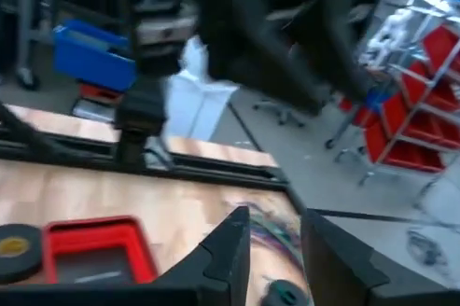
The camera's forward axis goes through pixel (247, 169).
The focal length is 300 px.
In mm, what are the coordinates of the small black spool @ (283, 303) in a camera-aligned frame (x forward, y left, z up) whose origin is the gripper's fingertip point? 312, -38, -169
